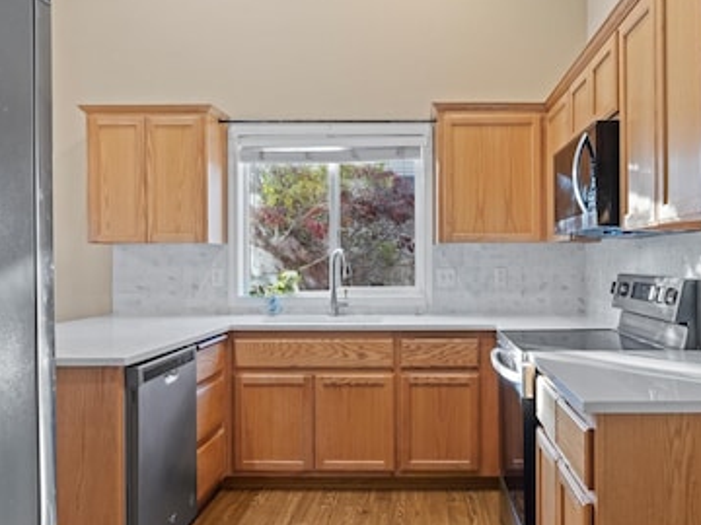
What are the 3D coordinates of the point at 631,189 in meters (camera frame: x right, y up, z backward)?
(0.92, 0.24, -2.37)

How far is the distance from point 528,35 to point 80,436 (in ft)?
10.7

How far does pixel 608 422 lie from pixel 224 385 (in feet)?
8.20

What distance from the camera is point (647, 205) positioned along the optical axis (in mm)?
2202

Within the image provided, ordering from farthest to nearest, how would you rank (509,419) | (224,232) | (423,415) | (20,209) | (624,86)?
(224,232), (423,415), (509,419), (624,86), (20,209)

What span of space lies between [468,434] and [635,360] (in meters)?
1.62

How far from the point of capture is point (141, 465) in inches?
105

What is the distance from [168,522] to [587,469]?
1830 mm

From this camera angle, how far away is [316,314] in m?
4.48

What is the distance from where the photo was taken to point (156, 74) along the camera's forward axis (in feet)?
14.9

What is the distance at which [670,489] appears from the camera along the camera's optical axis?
1623 millimetres

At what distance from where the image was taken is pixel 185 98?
4.51 metres

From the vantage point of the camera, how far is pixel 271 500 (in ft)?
12.3

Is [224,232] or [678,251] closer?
[678,251]

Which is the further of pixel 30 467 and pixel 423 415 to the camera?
pixel 423 415

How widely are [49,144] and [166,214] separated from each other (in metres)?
3.12

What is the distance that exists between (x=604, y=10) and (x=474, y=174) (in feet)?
3.56

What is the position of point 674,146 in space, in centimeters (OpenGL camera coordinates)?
(89, 32, -197)

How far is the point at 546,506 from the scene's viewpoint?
7.35ft

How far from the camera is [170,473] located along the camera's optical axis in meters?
2.96

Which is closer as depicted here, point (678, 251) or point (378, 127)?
point (678, 251)

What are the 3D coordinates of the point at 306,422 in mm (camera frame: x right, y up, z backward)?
(-219, -827, -3837)

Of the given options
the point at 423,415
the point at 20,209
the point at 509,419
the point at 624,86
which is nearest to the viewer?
the point at 20,209
